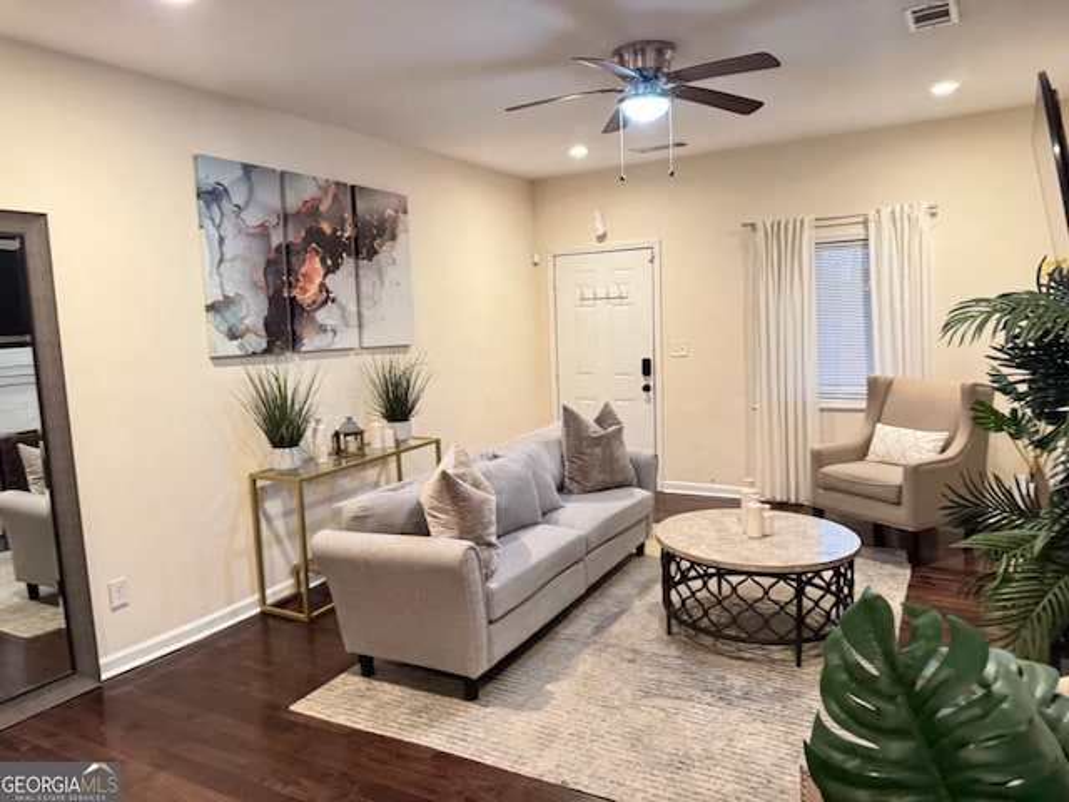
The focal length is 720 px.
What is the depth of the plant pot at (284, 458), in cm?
377.5
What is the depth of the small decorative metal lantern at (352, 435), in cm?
429.3
